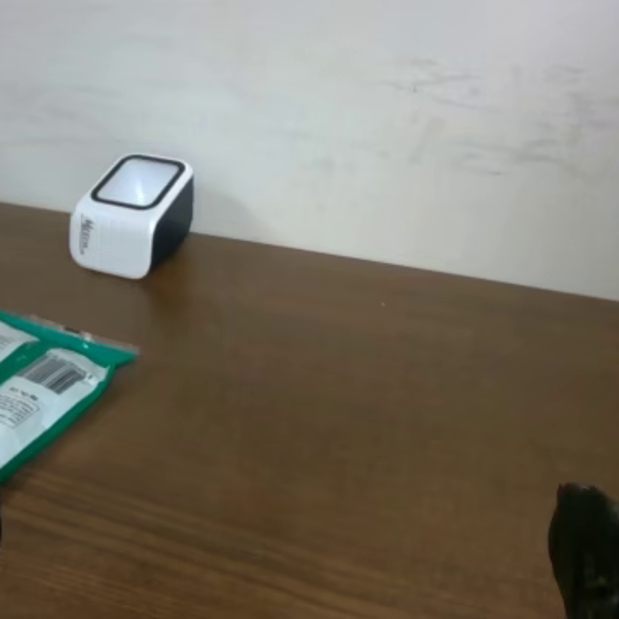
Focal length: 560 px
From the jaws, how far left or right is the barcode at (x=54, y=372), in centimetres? left: 14.1 cm
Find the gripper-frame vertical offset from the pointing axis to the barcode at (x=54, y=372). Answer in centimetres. down: 12.4 cm
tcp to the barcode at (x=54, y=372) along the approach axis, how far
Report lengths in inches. approx. 9.8 in
